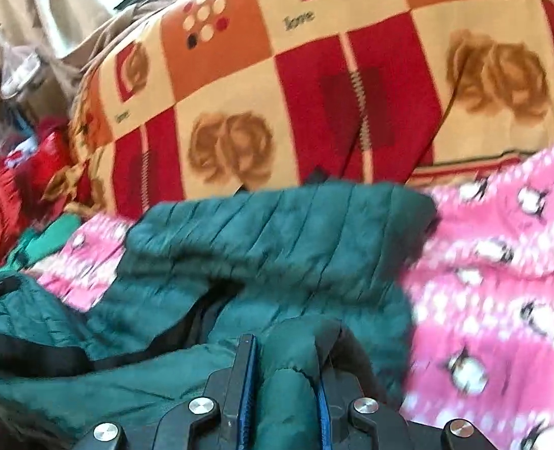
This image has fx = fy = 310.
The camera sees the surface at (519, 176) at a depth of thirty-three centimetres.
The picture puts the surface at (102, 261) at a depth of sixty-two centimetres.
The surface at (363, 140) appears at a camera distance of forty-eight centimetres.
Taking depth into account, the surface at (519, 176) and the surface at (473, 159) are eight centimetres apart.
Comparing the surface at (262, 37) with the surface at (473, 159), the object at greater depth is the surface at (262, 37).
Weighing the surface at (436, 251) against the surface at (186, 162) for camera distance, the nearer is the surface at (436, 251).
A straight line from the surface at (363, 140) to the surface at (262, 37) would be twenty-seven centimetres long.
